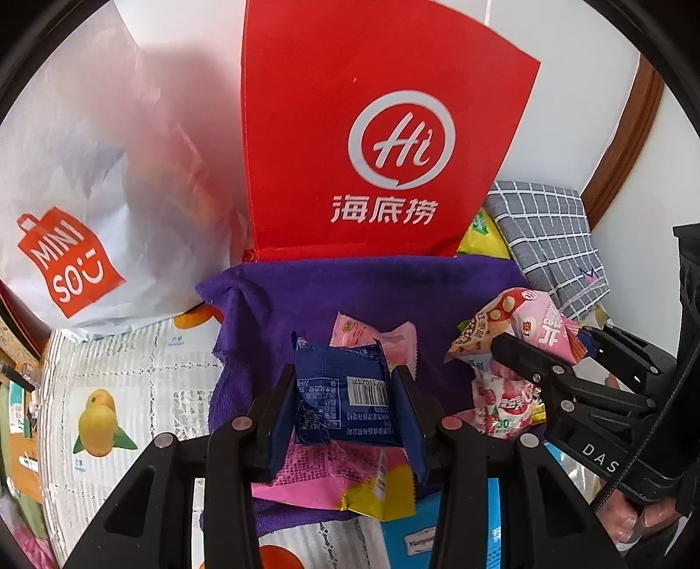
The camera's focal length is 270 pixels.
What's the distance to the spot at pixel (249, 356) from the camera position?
Roughly 19.5 cm from the viewpoint.
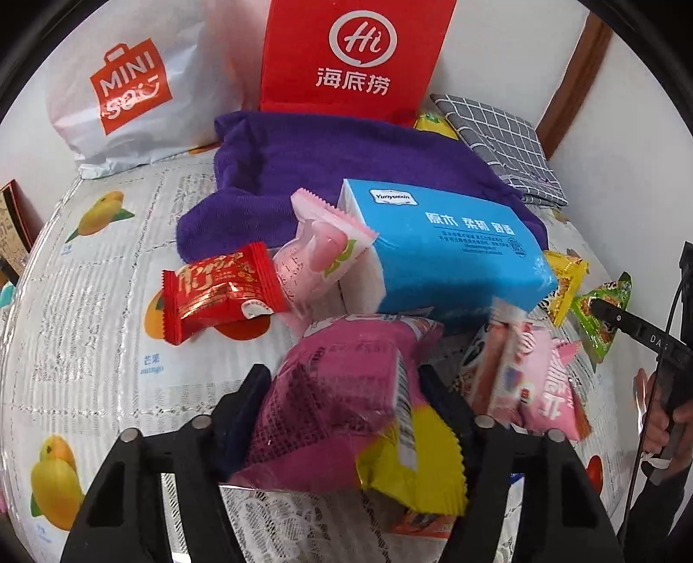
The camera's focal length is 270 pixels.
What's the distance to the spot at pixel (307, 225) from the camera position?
Roughly 13.9 cm from the viewpoint.
